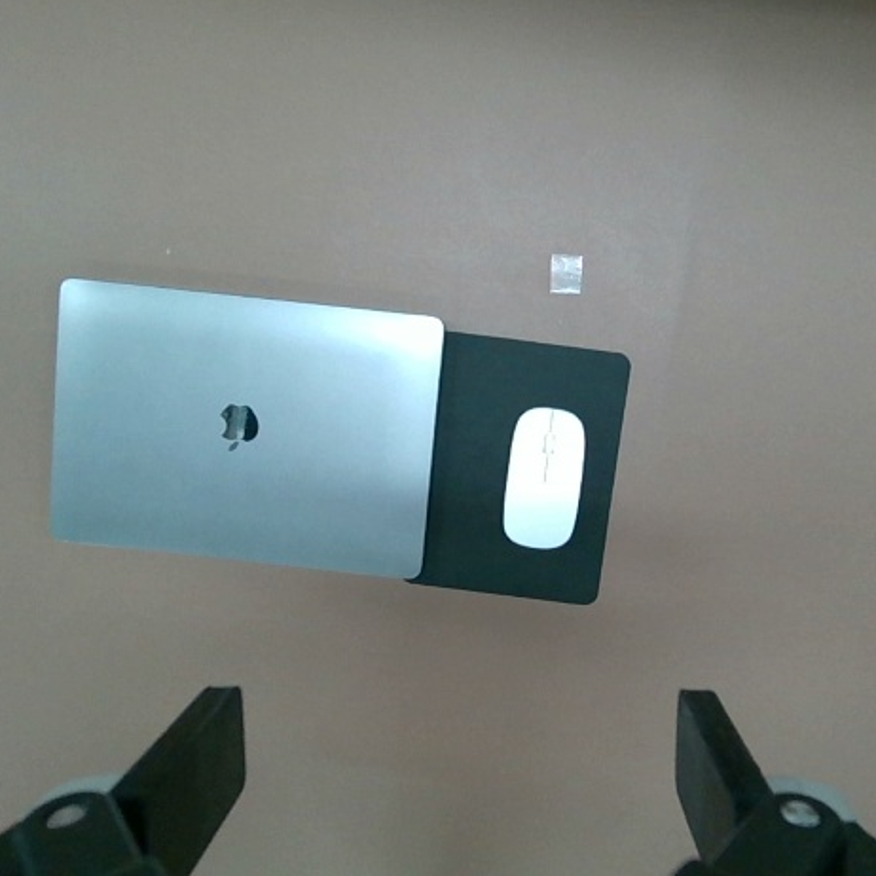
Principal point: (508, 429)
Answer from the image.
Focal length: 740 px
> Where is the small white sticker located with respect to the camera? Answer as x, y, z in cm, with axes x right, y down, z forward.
[4.7, -12.9, 57.6]
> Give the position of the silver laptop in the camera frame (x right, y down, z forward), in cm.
[-20.7, 0.0, 58.1]
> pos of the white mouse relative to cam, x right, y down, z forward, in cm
[3.4, 0.8, 59.0]
